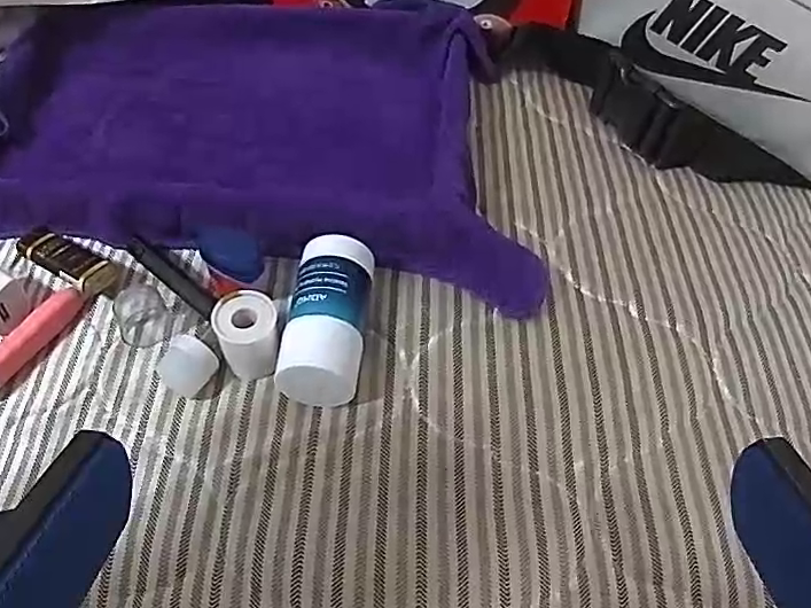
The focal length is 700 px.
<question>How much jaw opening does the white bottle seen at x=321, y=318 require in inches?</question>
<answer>1.3</answer>
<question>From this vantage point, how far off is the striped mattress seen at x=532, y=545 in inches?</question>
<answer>10.3</answer>
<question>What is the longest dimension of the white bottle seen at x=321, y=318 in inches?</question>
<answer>3.2</answer>
